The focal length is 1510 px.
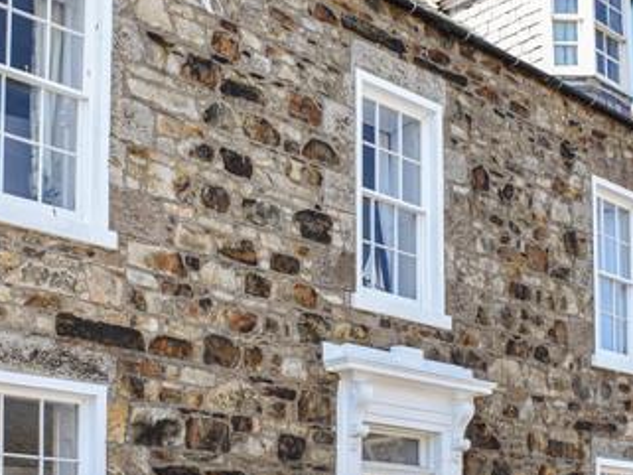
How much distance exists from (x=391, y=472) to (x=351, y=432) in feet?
2.57

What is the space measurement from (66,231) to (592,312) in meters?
7.00

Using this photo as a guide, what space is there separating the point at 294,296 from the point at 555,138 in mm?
4547

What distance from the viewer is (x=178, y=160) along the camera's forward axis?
35.0 feet

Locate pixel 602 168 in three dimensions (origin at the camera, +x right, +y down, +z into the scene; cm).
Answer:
(297, -72, 1569)

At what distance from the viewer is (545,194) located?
14.6 metres

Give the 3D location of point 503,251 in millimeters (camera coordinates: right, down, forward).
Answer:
(1721, 127, 13907)

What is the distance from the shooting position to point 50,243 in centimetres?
967

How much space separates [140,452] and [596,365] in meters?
6.36

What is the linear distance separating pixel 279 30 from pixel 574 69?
6.79 metres

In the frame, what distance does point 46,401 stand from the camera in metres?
9.65

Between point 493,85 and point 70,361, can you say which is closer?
point 70,361

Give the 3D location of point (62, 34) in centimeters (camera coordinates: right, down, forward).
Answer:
(-171, -137, 1018)

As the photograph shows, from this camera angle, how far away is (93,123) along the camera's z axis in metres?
10.1

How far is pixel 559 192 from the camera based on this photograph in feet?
48.8

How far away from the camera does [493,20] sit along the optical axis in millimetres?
18442

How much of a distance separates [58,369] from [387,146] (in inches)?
172

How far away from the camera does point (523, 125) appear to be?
14473mm

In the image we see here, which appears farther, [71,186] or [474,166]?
[474,166]

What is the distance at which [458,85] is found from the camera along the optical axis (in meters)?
13.7

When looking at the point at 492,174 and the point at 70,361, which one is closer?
the point at 70,361
